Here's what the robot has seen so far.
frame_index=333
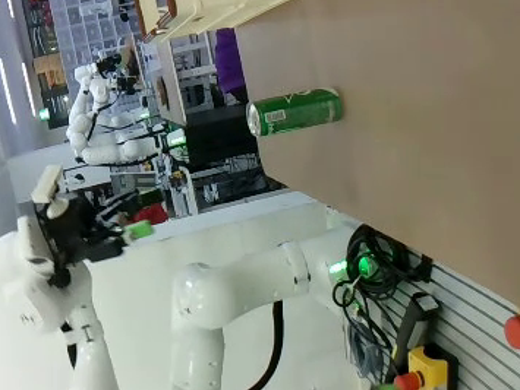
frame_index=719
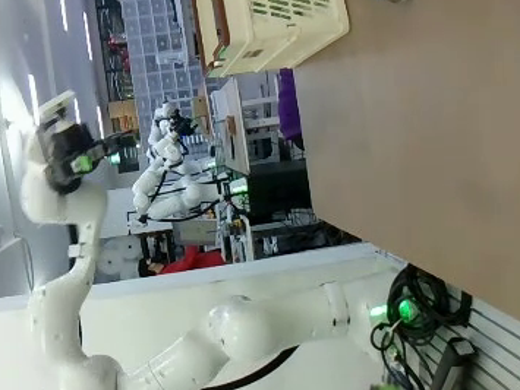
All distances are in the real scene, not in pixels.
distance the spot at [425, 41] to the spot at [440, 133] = 11.1 cm
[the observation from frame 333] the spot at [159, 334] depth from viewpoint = 204.1 cm
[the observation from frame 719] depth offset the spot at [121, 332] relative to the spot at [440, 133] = 133.0 cm
